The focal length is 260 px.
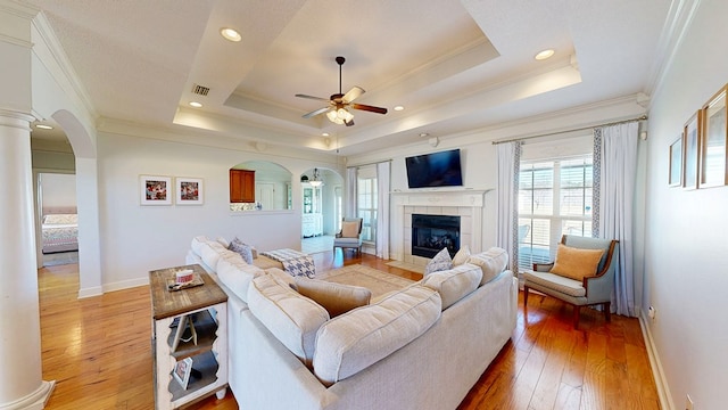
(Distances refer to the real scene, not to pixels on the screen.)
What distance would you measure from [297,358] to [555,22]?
302cm

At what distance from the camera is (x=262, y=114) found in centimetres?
425

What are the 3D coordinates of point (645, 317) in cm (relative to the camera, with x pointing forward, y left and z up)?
(272, -298, -118)

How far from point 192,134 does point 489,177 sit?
5.23 meters

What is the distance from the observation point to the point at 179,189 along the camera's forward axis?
4512 millimetres

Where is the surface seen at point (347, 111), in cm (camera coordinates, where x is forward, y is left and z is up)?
(312, 20, 114)

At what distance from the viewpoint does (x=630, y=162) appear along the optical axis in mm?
3012

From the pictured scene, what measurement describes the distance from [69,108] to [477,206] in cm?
533

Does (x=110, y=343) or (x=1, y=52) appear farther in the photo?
(x=110, y=343)

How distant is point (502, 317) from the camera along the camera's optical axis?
2.27 meters

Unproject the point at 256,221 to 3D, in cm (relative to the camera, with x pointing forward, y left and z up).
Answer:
(551, 230, -35)

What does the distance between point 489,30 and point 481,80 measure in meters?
1.06

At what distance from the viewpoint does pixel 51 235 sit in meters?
6.38

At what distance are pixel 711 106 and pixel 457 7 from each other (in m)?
1.80

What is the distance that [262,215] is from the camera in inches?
221

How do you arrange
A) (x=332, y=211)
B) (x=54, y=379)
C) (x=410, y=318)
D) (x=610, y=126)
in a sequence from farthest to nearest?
(x=332, y=211) > (x=610, y=126) > (x=54, y=379) > (x=410, y=318)

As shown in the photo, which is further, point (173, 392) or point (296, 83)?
point (296, 83)

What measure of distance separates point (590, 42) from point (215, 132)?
5088mm

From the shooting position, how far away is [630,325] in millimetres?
2830

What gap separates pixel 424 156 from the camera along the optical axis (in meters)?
5.10

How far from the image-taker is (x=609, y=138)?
3.14 metres

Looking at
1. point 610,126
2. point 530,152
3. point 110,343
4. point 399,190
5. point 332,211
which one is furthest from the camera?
point 332,211

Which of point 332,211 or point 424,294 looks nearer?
point 424,294
